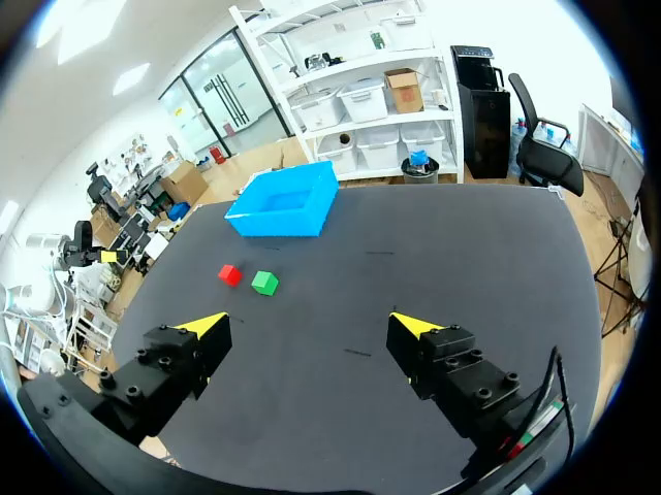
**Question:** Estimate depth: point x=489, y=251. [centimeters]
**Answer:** 25.4

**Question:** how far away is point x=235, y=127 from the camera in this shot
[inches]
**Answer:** 136.4

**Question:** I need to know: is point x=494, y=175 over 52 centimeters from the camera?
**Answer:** yes

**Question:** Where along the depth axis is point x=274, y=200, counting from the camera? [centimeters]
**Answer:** 57.2

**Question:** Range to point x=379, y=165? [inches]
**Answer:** 57.9

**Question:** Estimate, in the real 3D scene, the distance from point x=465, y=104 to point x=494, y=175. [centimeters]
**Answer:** 57.0

